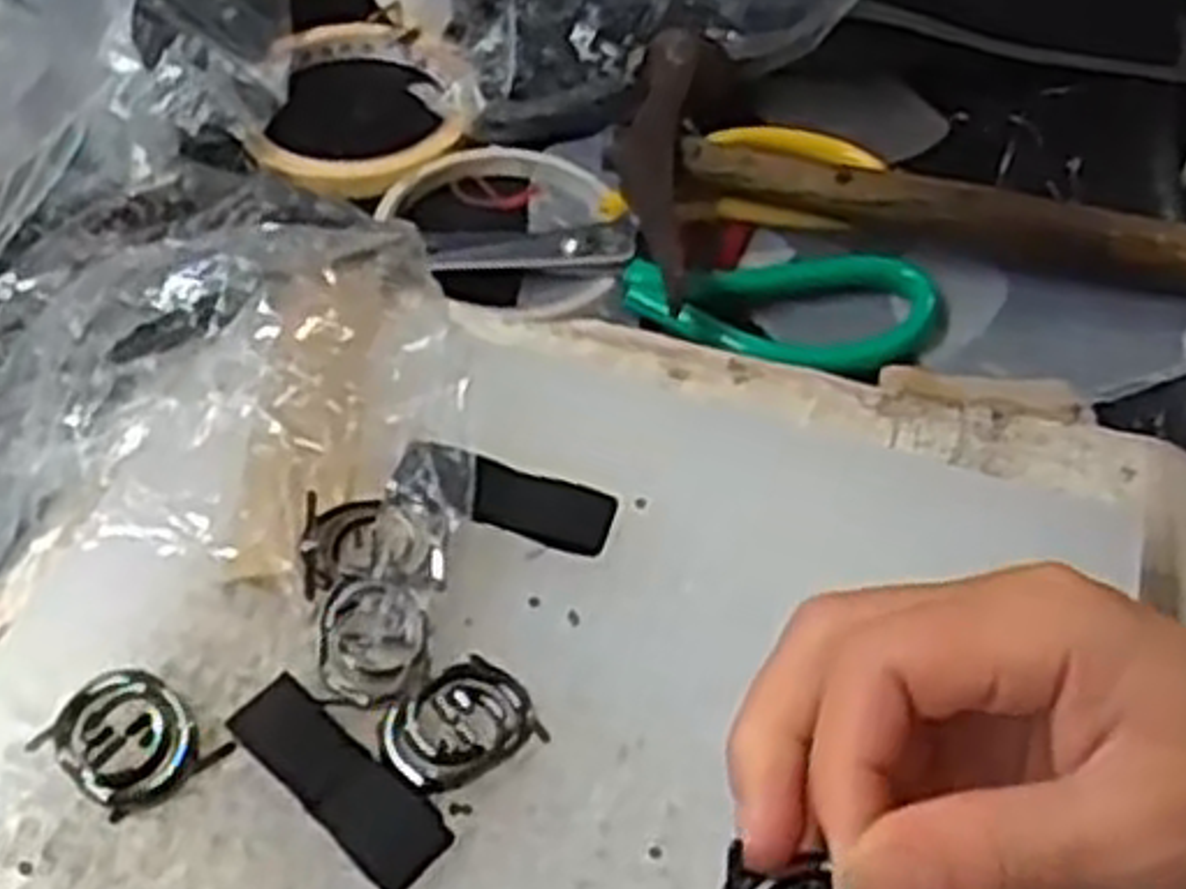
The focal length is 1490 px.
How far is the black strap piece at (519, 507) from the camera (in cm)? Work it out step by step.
Edge pixels: (398, 466), (611, 531)
Physical size ≈ 5.7 cm
Size in the image = √((611 - 398)² + (531 - 466)²) = 223 px
Distance from the camera = focal length × physical size / size in the image = 1490 × 5.7 / 223 = 38.1 cm
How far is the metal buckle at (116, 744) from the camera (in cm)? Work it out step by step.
Edge pixels: (72, 694), (175, 792)
Physical size ≈ 3.1 cm
Size in the image = √((175 - 72)² + (792 - 694)²) = 142 px
Distance from the camera = focal length × physical size / size in the image = 1490 × 3.1 / 142 = 32.5 cm
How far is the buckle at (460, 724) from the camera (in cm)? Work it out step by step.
Edge pixels: (395, 772), (521, 683)
Physical size ≈ 3.5 cm
Size in the image = √((521 - 395)² + (772 - 683)²) = 154 px
Distance from the camera = focal length × physical size / size in the image = 1490 × 3.5 / 154 = 33.9 cm
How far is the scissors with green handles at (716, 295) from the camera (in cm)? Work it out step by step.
Edge pixels: (427, 256), (941, 324)
Physical size ≈ 17.2 cm
Size in the image = √((941 - 427)² + (324 - 256)²) = 518 px
Distance from the camera = focal length × physical size / size in the image = 1490 × 17.2 / 518 = 49.5 cm
